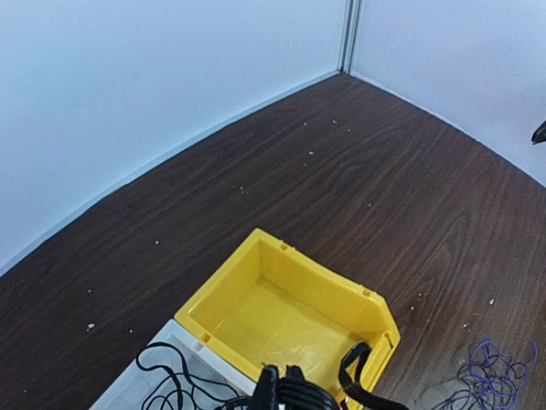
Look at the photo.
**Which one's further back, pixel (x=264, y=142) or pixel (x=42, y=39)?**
Pixel (x=264, y=142) is more distant.

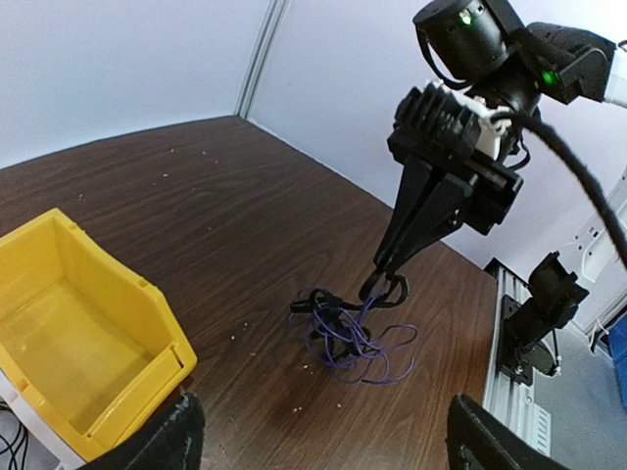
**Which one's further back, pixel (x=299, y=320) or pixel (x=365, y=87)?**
Pixel (x=365, y=87) is more distant.

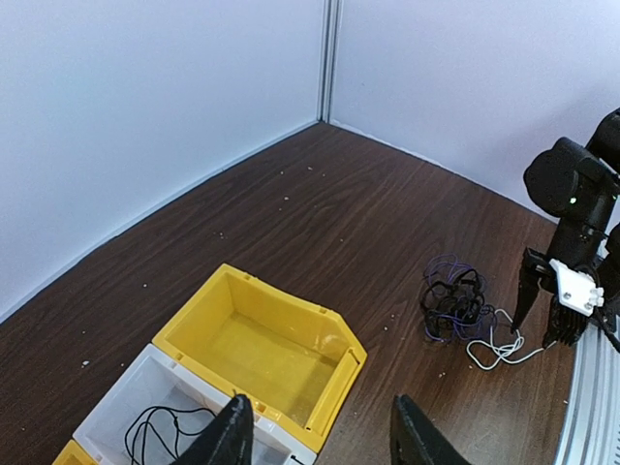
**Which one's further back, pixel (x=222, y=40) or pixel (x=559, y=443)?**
Pixel (x=222, y=40) is more distant.

